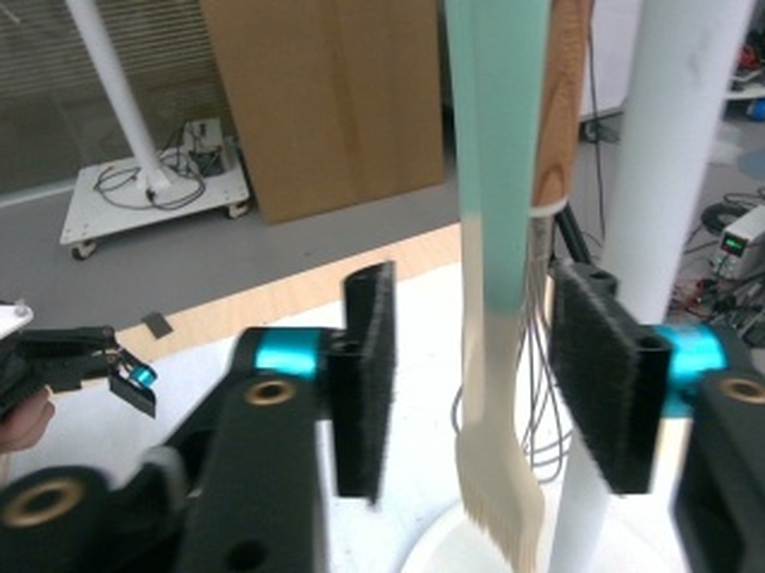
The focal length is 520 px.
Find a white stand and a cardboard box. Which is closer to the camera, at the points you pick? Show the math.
White stand: pixel (99, 218), depth ≈ 192.1 cm
Cardboard box: pixel (326, 65), depth ≈ 169.9 cm
Compare the depths: 169.9 < 192.1
Closer: cardboard box
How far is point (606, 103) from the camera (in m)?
2.359
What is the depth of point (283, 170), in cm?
184.9
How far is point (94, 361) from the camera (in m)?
0.362
